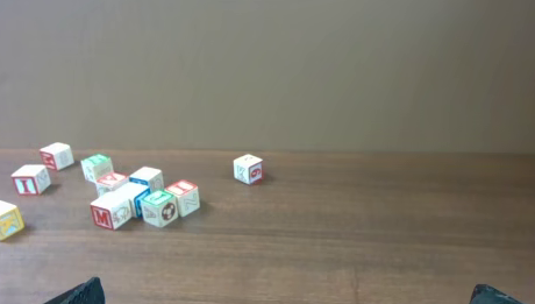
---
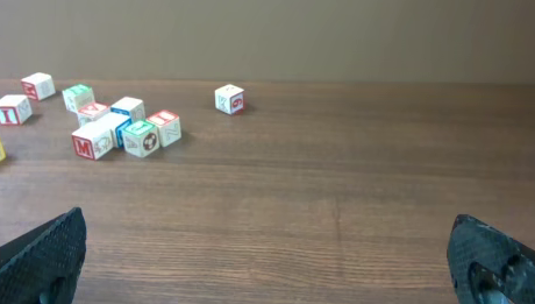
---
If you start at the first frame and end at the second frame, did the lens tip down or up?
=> down
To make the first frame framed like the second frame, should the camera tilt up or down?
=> down
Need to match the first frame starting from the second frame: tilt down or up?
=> up
